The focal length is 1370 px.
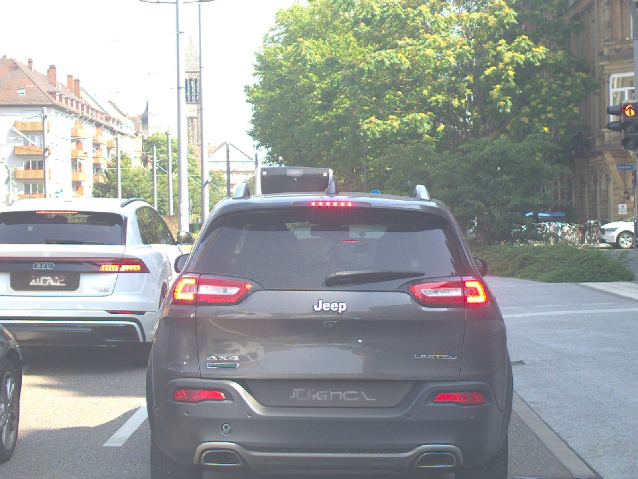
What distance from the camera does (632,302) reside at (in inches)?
810

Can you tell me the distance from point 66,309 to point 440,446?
6.87 meters

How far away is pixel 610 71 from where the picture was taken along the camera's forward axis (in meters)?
64.6

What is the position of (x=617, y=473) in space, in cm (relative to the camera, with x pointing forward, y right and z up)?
(818, 179, -139)

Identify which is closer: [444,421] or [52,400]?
[444,421]

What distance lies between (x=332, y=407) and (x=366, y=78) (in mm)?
58294

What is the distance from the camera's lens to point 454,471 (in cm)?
640

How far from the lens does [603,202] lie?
68.6m

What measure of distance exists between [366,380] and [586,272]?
826 inches

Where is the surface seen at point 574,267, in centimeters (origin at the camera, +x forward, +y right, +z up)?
(2703, 505, -55)

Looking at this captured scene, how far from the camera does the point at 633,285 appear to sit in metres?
24.8

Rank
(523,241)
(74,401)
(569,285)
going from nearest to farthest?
1. (74,401)
2. (569,285)
3. (523,241)

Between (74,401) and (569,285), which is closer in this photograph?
(74,401)

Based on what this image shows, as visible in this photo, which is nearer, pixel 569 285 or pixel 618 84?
pixel 569 285

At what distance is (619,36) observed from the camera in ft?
200

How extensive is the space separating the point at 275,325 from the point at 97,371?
7117 mm

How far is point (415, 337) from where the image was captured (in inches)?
250

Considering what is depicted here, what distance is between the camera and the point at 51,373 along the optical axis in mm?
12958

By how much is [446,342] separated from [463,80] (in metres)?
57.1

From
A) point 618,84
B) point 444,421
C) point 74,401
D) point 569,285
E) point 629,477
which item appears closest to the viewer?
point 444,421

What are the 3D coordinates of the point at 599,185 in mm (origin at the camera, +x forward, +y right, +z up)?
(69474, 14289, 2714)

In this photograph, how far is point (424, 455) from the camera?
6318mm

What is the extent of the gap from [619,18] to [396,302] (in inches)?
2251
